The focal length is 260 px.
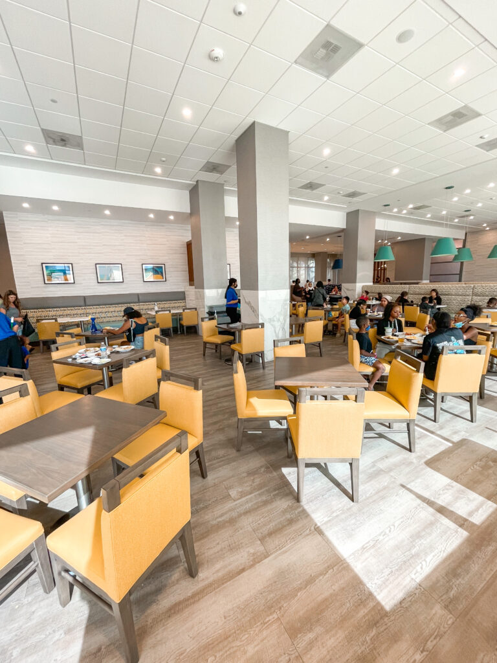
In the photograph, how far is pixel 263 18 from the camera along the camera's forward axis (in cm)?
257

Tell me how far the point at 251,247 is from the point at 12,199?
18.8ft

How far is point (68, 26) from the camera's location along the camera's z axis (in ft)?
8.50

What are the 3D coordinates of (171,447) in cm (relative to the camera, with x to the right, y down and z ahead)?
(-35, 53, 121)

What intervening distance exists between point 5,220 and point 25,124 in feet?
13.3

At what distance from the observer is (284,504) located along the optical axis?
190cm

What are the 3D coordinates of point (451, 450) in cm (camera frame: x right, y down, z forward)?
(186, 110, 242)

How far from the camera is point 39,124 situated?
4.14 m

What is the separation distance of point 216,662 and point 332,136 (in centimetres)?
635

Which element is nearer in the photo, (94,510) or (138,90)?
(94,510)

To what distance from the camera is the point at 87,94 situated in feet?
11.5

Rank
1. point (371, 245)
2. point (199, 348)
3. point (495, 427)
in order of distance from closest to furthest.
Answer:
point (495, 427) < point (199, 348) < point (371, 245)

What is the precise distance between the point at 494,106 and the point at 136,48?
5.15 metres

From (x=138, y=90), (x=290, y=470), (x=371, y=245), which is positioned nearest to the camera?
(x=290, y=470)

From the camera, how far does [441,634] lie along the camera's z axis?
1.19 metres

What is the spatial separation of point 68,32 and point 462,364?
520cm

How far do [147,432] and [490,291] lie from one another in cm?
860

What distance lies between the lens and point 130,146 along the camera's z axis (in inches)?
192

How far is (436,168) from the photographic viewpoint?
6.33 m

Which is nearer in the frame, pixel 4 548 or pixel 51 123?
pixel 4 548

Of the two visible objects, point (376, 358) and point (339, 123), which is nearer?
point (376, 358)

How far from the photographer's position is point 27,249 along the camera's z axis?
7266 mm

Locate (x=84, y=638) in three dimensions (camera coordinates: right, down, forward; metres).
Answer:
(-0.75, 1.40, 1.20)
